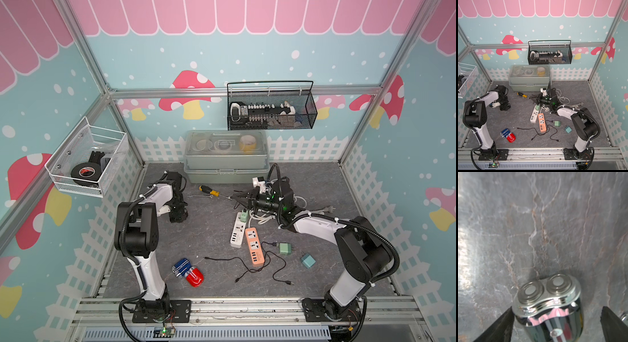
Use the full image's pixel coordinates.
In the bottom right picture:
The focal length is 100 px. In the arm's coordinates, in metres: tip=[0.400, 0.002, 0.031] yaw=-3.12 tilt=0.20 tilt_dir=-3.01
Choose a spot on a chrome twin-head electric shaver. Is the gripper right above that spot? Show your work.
Chrome twin-head electric shaver: at (548, 310)
Where the gripper would land: (556, 314)
Error right in the image ~ -0.009 m
Error up in the image ~ 0.022 m
Image right, in the arm's axes = (cos(yaw), sin(yaw)) = (cos(-3.12), sin(-3.12)) = (-1.000, -0.022)
Image up, in the arm's axes = (-sin(yaw), cos(yaw)) = (0.022, -1.000)
Move = error right * image right + error up * image up = -0.009 * (-1.000, -0.022) + 0.022 * (0.022, -1.000) = (0.009, -0.022) m
Goal = tip + move = (0.400, 0.002) + (0.009, -0.022) = (0.409, -0.020) m
Distance to move = sqrt(0.009**2 + (-0.022)**2) = 0.024 m
Lined up (within 0.02 m)? 0.024 >= 0.02, so no
